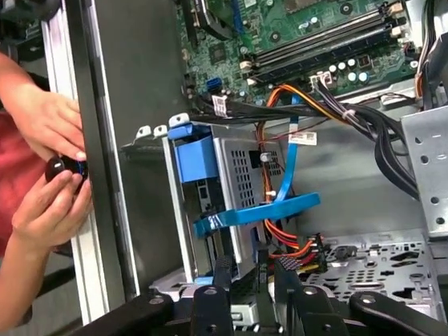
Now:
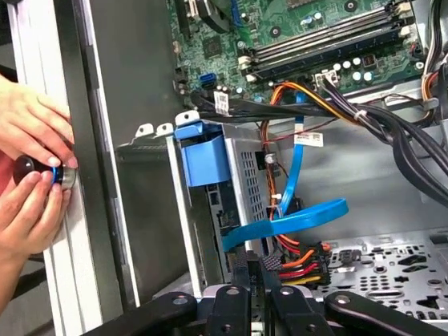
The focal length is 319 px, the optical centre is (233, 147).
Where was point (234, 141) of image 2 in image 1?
[223, 140]
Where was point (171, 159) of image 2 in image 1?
[167, 157]
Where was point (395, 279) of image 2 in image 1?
[381, 273]
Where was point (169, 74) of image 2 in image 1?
[178, 80]
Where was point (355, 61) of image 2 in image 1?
[350, 62]
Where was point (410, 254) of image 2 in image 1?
[405, 251]
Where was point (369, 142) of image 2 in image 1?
[368, 141]
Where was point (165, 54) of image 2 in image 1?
[175, 61]
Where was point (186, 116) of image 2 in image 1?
[178, 119]
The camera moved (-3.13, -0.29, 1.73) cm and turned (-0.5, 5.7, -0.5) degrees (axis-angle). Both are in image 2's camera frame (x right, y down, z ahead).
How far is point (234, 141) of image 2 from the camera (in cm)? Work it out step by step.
Same point in image 1: (223, 140)
Lens distortion: small
With the camera's turn undone = (223, 140) rotated by (0.5, -5.7, 0.5) degrees = (191, 137)
Disparity in x = 191 - 234 = -43 px
Pixels from centre = 191 - 233 = -42 px
Depth = (focal length · move right - pixels from centre · move ahead) / disparity = (319 · (-3.13) - (-42) · 1.73) / (-43) = (-998.47 - (-72.66)) / (-43) = -925.81 / (-43) = 21.5 cm
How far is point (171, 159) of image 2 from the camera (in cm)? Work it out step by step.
Same point in image 1: (167, 157)
Lens distortion: small
With the camera's turn undone = (167, 157) rotated by (0.5, -5.7, 0.5) degrees = (133, 154)
Disparity in x = 133 - 171 = -38 px
Pixels from centre = 133 - 233 = -100 px
Depth = (focal length · move right - pixels from centre · move ahead) / disparity = (319 · (-3.13) - (-100) · 1.73) / (-38) = (-998.47 - (-173)) / (-38) = -825.47 / (-38) = 21.7 cm
